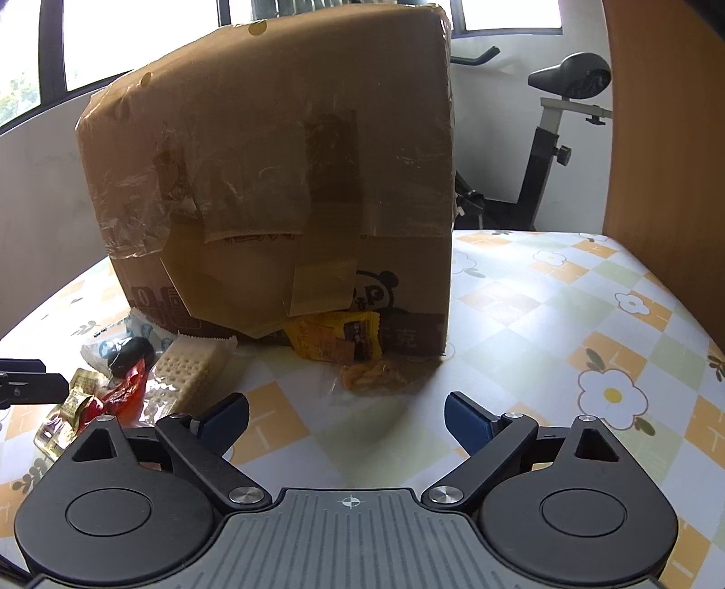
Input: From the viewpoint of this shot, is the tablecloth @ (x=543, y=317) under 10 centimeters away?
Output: No.
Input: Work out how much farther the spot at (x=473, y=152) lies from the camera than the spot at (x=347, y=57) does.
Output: Approx. 99.9 centimeters.
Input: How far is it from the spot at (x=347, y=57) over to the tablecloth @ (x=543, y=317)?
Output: Approx. 23.7 centimeters.
